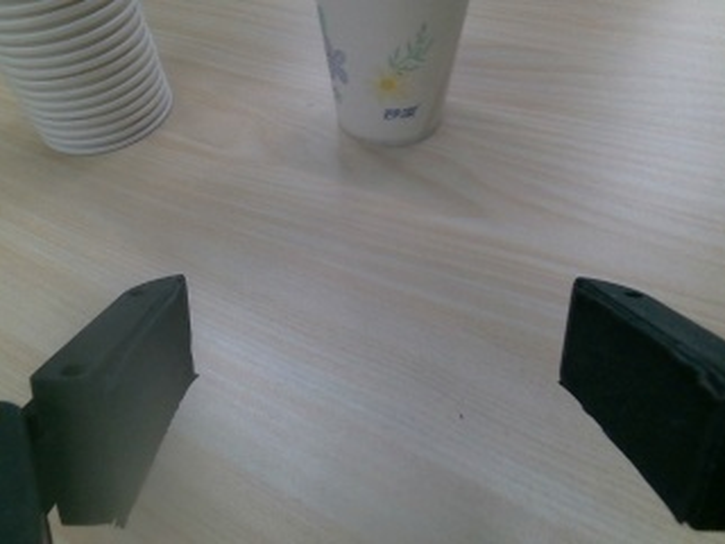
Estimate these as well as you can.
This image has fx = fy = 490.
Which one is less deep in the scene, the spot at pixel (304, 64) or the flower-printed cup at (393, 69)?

flower-printed cup at (393, 69)

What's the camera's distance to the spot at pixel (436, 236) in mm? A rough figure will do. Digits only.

201

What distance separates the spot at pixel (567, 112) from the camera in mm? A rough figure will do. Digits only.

248

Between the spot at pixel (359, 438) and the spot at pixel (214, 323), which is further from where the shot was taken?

spot at pixel (214, 323)

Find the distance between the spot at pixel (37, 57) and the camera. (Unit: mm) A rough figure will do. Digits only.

198

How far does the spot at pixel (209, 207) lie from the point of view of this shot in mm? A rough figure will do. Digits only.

214

